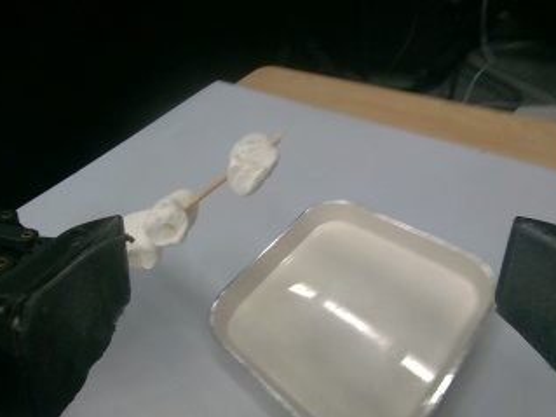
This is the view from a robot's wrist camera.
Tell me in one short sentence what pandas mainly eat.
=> Giant pandas mainly eat bamboo.
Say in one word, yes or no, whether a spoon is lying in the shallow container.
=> No
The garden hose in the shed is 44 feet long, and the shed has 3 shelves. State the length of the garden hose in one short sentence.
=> The garden hose is 44 feet long.
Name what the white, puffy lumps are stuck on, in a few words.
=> On a thin wooden stick
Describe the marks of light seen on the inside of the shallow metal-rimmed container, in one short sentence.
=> There are a few bright white streaks of reflected light on its shiny surface.
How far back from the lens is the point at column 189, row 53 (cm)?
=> 113.4
